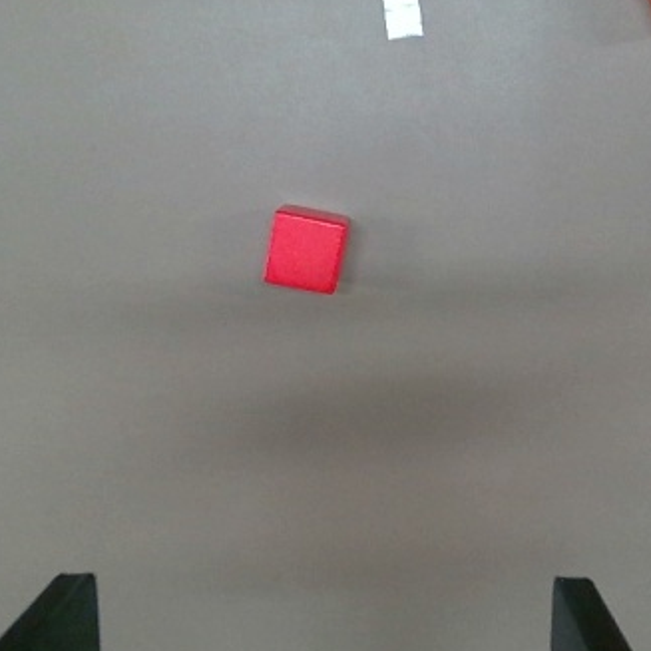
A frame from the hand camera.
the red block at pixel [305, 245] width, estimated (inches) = 2
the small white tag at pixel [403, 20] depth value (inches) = 21
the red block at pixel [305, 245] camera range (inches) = 20
